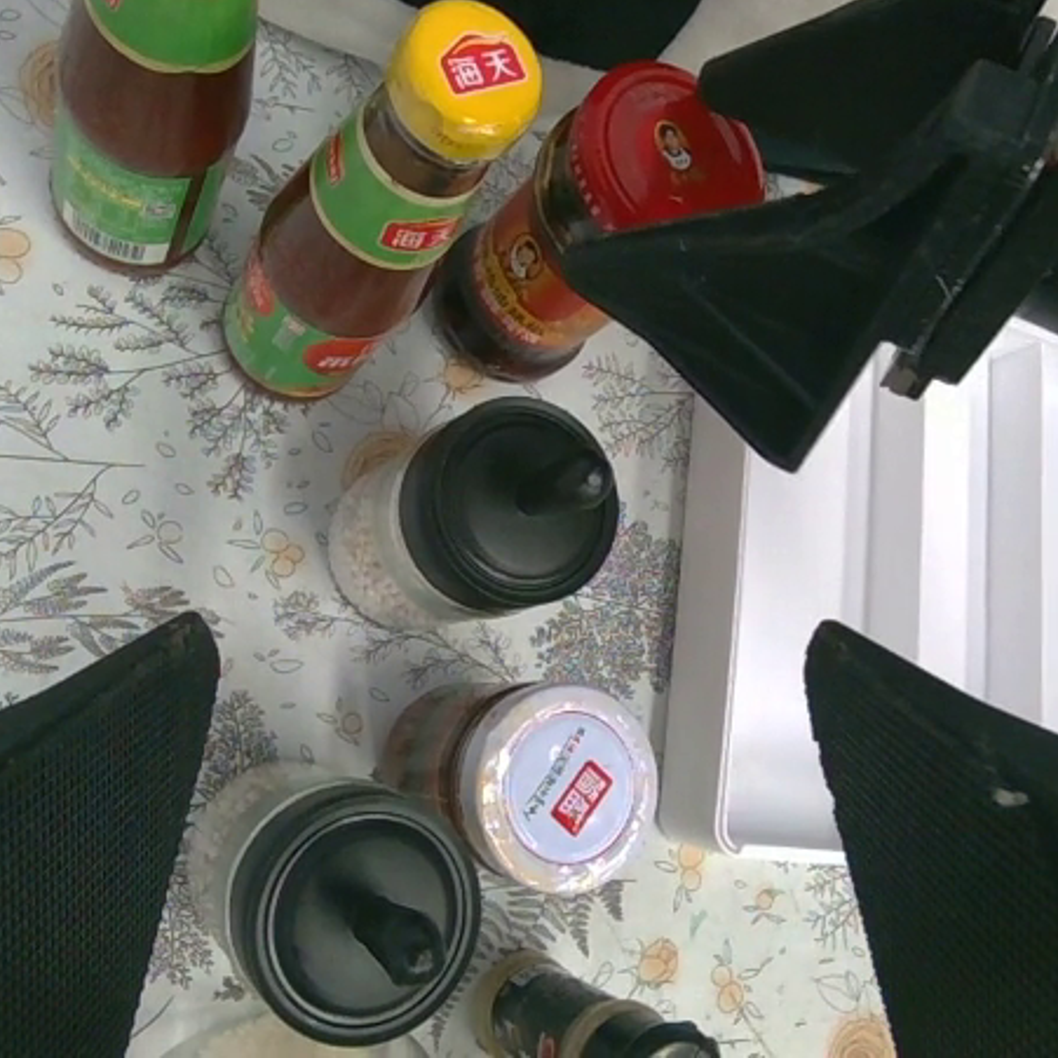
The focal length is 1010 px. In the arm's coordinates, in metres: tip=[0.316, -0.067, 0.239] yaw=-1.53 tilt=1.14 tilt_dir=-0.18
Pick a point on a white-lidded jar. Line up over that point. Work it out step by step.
White-lidded jar: at (526, 758)
Spot straight below the gripper: (236, 684)
Offset right in the picture ≈ 0.067 m
Offset up in the picture ≈ -0.023 m
Picture right, in the arm's axes = (cos(yaw), sin(yaw)) = (cos(-1.53), sin(-1.53)) = (0.041, -0.999)
Picture up, in the arm's axes = (-sin(yaw), cos(yaw)) = (0.999, 0.041)
Move = offset right × picture right + offset up × picture up = 0.067 × (0.041, -0.999) + (-0.023) × (0.999, 0.041) = (-0.020, -0.068) m
Goal = tip + move = (0.316, -0.067) + (-0.020, -0.068) = (0.296, -0.135) m
Length of the move = √((-0.020)² + (-0.068)²) = 0.071 m
Lined up before moving (within 0.02 m)? 0.071 ≥ 0.02, so no
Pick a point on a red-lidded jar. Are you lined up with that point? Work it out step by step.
Red-lidded jar: at (643, 160)
Spot straight below the gripper: (236, 684)
Offset right in the picture ≈ 0.082 m
Offset up in the picture ≈ 0.149 m
Picture right, in the arm's axes = (cos(yaw), sin(yaw)) = (cos(-1.53), sin(-1.53)) = (0.041, -0.999)
Picture up, in the arm's axes = (-sin(yaw), cos(yaw)) = (0.999, 0.041)
Move = offset right × picture right + offset up × picture up = 0.082 × (0.041, -0.999) + 0.149 × (0.999, 0.041) = (0.152, -0.076) m
Goal = tip + move = (0.316, -0.067) + (0.152, -0.076) = (0.468, -0.143) m
Length of the move = √(0.152² + (-0.076)²) = 0.170 m
Lined up (within 0.02 m)? 0.170 ≥ 0.02, so no
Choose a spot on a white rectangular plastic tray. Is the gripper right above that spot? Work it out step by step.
White rectangular plastic tray: at (955, 531)
Spot straight below the gripper: (236, 684)
Offset right in the picture ≈ 0.354 m
Offset up in the picture ≈ 0.086 m
Picture right, in the arm's axes = (cos(yaw), sin(yaw)) = (cos(-1.53), sin(-1.53)) = (0.041, -0.999)
Picture up, in the arm's axes = (-sin(yaw), cos(yaw)) = (0.999, 0.041)
Move = offset right × picture right + offset up × picture up = 0.354 × (0.041, -0.999) + 0.086 × (0.999, 0.041) = (0.100, -0.350) m
Goal = tip + move = (0.316, -0.067) + (0.100, -0.350) = (0.416, -0.417) m
Length of the move = √(0.100² + (-0.350)²) = 0.364 m
Lined up (within 0.02 m)? 0.364 ≥ 0.02, so no
